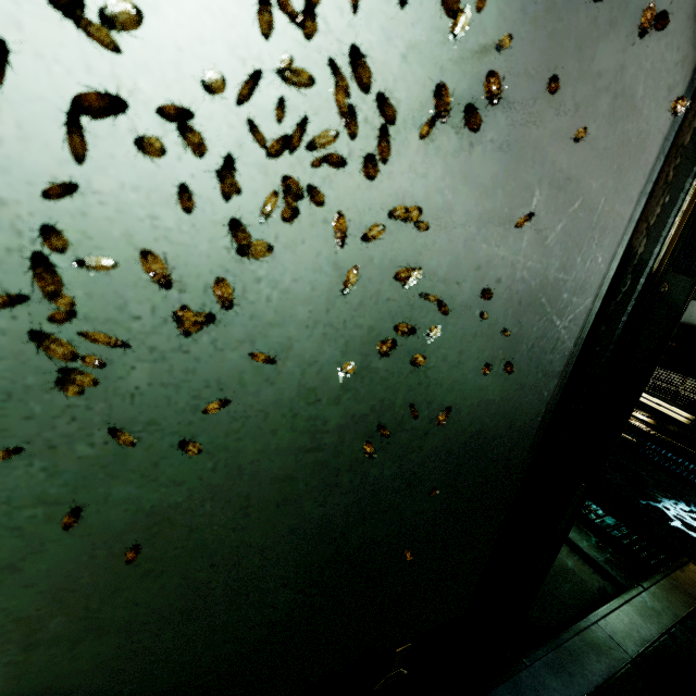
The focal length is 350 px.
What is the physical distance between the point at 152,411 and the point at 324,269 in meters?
0.30

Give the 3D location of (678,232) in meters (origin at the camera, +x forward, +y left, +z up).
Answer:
(0.88, -0.84, 0.29)

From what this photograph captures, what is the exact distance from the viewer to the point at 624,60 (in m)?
0.60

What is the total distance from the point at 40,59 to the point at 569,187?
0.77m

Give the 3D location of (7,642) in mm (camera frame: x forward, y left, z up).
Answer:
(491, 481, -415)

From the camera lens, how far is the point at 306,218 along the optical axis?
1.50 ft

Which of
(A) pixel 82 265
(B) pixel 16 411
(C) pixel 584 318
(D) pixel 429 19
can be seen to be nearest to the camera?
(A) pixel 82 265

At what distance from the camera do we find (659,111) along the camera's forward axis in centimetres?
69

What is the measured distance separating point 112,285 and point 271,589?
2.11 ft

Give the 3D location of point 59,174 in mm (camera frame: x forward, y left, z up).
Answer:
(338, 281, 169)

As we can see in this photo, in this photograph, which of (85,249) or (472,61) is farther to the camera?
(472,61)

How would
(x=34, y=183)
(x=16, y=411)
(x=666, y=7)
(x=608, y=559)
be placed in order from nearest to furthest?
(x=34, y=183) < (x=16, y=411) < (x=666, y=7) < (x=608, y=559)

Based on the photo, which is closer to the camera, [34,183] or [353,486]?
[34,183]

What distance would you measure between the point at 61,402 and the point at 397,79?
574 millimetres

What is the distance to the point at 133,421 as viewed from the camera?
46 cm

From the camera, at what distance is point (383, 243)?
20.6 inches

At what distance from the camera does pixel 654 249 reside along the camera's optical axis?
2.83ft

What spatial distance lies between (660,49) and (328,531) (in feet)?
3.59

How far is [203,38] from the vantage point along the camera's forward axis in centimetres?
35

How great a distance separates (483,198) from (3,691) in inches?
41.6

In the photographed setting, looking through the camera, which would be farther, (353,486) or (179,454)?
(353,486)

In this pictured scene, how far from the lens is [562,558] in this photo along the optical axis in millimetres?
3182

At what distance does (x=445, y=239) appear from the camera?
1.87 feet
